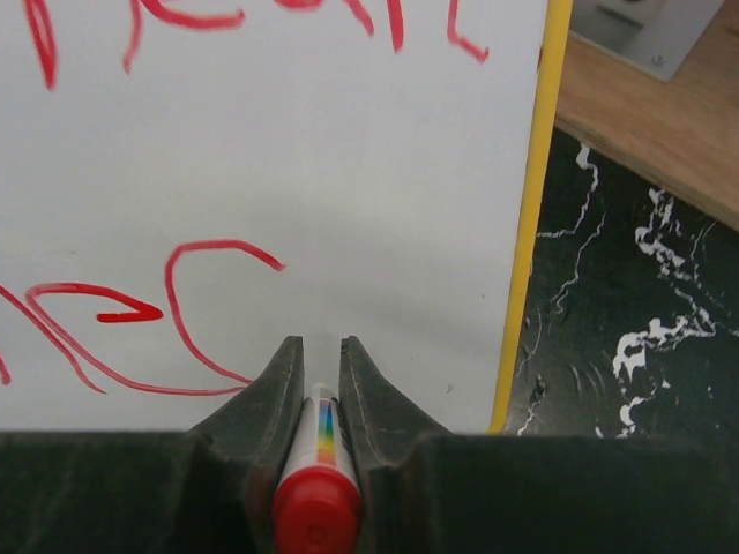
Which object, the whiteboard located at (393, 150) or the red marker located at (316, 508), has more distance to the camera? the whiteboard
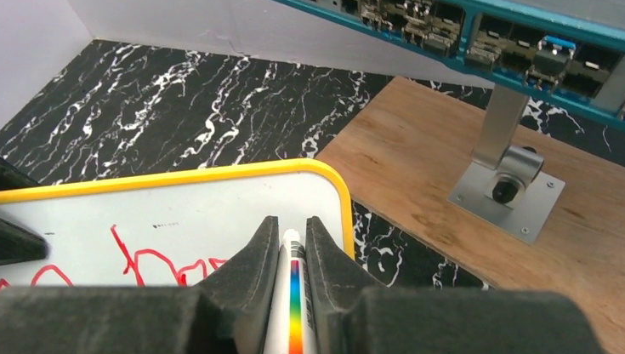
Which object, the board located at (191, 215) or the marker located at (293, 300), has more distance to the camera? the board
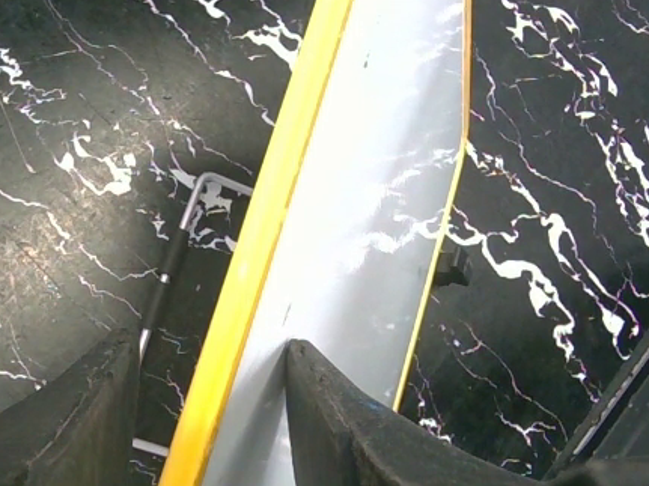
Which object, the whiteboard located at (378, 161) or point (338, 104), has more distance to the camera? the whiteboard located at (378, 161)
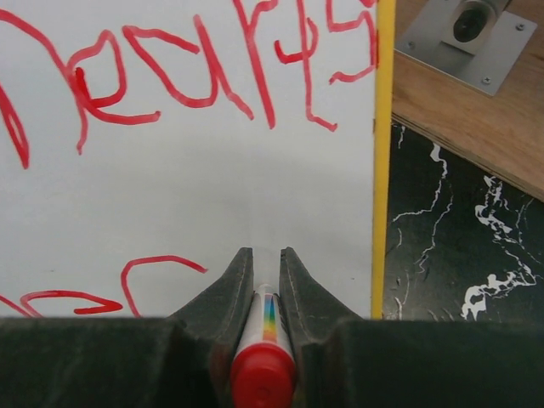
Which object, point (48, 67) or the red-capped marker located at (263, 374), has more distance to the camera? point (48, 67)
